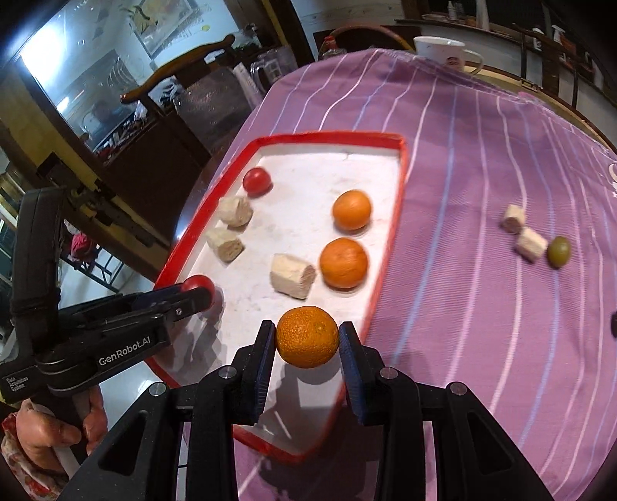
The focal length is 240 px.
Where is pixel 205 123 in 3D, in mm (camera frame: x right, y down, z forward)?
(-287, -410, 551)

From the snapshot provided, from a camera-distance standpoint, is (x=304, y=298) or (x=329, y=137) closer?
(x=304, y=298)

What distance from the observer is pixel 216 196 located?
26.0 cm

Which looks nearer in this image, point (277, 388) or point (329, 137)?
point (277, 388)

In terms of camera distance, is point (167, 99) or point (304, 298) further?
point (167, 99)

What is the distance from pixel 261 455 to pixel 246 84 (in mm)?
500

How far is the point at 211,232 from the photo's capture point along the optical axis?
218mm

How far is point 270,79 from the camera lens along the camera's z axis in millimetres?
434

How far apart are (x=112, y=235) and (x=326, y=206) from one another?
3.936 feet

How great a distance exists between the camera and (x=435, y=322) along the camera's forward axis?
0.143 metres

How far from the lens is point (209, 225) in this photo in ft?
0.843

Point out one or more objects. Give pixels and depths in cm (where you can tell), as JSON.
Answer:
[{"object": "green olive-like fruit", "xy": [559, 251]}, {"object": "purple striped cloth", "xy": [482, 162], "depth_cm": 19.0}, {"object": "orange", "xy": [307, 336], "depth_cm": 10.9}]

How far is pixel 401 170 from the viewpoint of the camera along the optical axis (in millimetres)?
180

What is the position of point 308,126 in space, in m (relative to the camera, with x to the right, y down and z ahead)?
(0.005, -0.190, 0.284)

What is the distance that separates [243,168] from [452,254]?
0.262 meters

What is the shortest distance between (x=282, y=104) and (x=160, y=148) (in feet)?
2.791

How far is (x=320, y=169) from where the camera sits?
25.3cm

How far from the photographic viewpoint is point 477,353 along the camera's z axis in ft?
0.401
